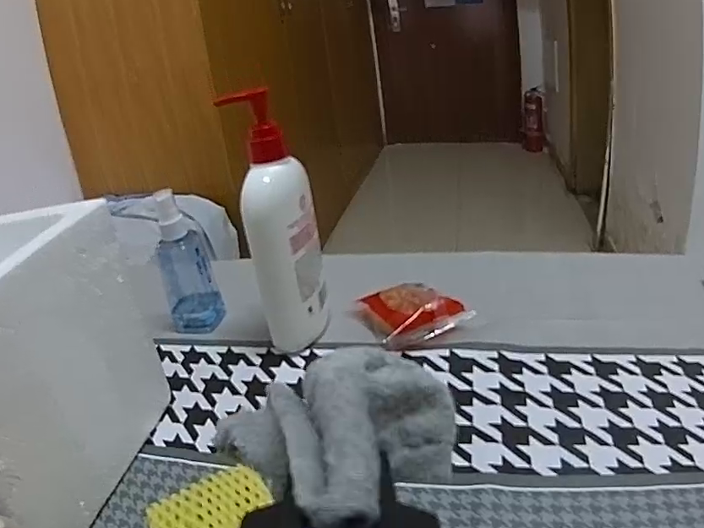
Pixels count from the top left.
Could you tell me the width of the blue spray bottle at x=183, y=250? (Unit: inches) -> ~1.8 inches.
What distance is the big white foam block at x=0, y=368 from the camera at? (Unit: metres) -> ~0.217 metres.
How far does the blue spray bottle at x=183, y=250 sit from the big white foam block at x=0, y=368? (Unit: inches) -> ~8.8 inches.
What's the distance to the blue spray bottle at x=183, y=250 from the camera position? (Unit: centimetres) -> ~41.9 centimetres.
